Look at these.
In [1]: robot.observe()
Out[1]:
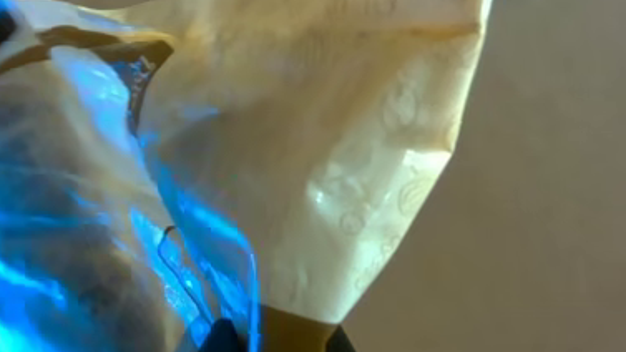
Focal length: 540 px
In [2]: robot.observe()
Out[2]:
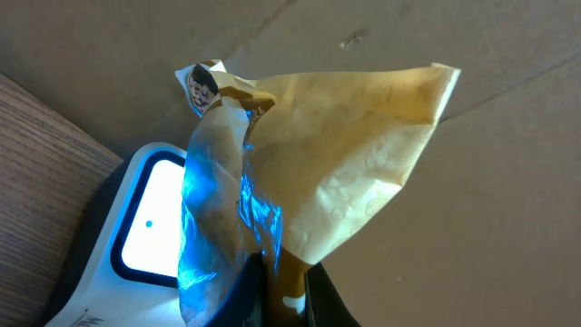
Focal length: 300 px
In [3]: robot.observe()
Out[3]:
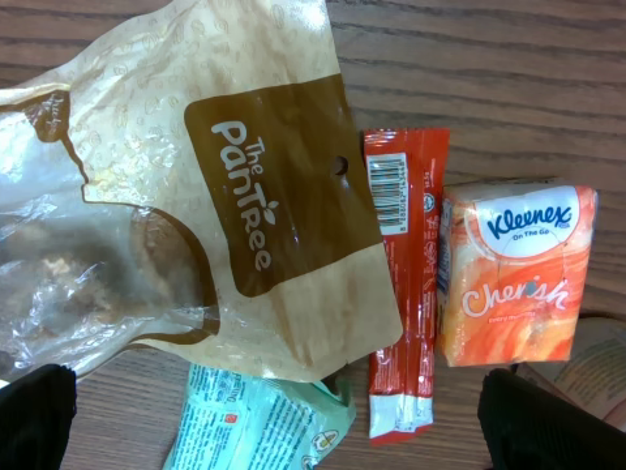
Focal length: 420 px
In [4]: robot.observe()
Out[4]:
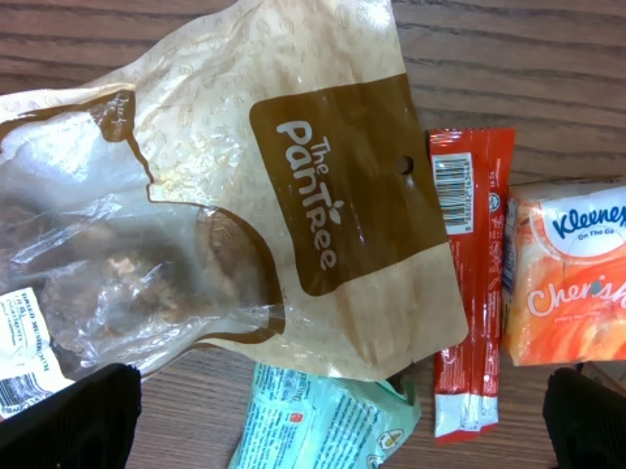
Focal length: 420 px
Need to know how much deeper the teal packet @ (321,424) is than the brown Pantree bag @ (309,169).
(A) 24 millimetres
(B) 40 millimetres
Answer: (B) 40 millimetres
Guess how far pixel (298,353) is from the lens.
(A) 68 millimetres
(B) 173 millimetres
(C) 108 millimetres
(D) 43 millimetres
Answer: (B) 173 millimetres
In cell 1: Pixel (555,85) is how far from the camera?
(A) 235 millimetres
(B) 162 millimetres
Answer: (A) 235 millimetres
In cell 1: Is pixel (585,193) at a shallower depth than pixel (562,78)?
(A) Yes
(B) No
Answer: (B) No
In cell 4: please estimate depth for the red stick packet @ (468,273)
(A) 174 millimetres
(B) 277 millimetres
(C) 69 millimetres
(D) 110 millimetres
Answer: (A) 174 millimetres
